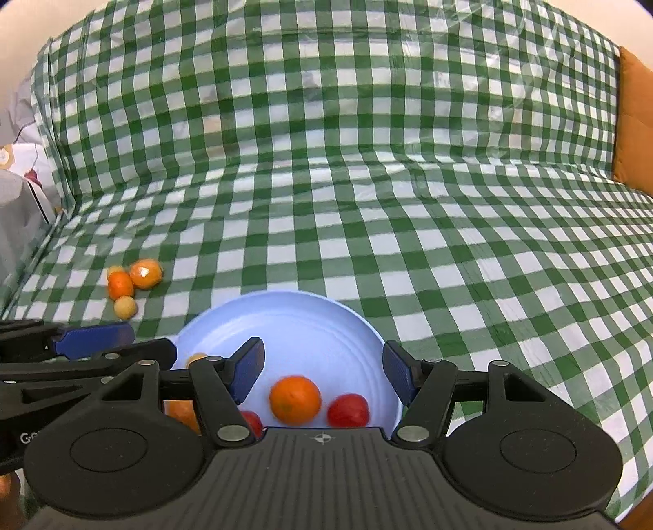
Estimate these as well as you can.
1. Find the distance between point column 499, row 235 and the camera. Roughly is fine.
The distance from the camera to point column 499, row 235 is 0.37 m.
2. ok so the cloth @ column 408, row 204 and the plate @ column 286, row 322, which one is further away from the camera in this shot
Between the cloth @ column 408, row 204 and the plate @ column 286, row 322, the more distant from the lens is the cloth.
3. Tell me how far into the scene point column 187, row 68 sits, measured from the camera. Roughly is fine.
Along the camera's viewing axis, point column 187, row 68 is 0.40 m out.
